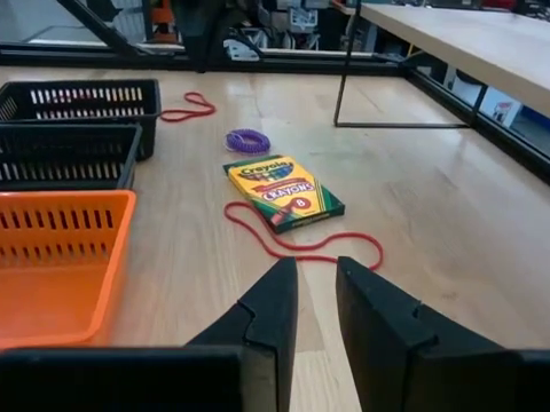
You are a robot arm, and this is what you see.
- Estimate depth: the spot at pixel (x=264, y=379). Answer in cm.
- 4.5 cm
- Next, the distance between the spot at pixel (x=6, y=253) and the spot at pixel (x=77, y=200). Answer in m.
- 0.066 m
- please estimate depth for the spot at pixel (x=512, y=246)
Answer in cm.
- 31.2 cm
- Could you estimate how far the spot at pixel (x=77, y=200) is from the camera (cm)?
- 23.5 cm
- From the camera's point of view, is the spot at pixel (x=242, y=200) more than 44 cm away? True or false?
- false
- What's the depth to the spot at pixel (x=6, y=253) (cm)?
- 24.7 cm
